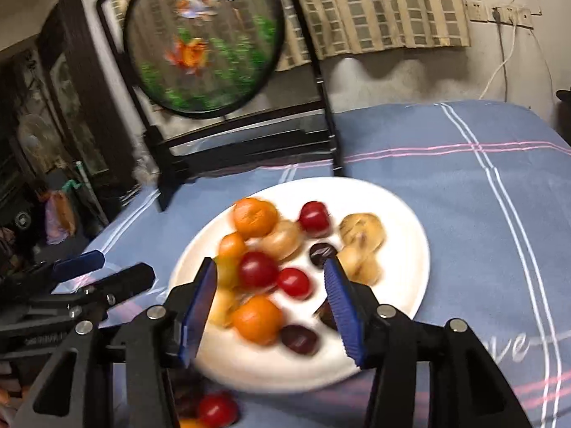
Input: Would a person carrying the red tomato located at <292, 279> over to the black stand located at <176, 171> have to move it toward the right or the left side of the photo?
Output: left
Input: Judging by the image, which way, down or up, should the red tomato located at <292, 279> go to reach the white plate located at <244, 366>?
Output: down
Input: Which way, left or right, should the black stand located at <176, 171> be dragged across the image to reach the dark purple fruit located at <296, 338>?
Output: right
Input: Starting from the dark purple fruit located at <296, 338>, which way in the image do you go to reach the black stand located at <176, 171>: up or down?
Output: up
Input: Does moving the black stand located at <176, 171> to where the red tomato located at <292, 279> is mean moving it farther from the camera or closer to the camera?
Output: closer
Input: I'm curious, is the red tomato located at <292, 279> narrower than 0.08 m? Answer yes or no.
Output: yes
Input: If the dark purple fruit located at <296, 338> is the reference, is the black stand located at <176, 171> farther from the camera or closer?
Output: farther
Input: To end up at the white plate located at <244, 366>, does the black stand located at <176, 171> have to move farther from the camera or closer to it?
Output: closer
